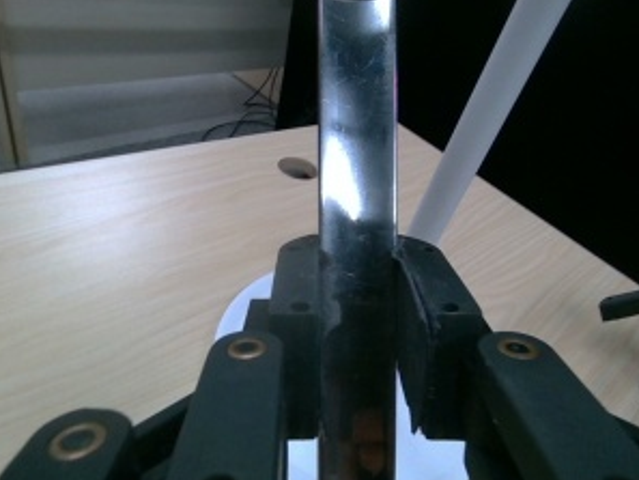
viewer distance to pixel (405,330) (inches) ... 3.6
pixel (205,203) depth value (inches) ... 18.2
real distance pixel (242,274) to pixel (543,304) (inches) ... 12.0
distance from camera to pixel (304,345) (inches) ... 3.1
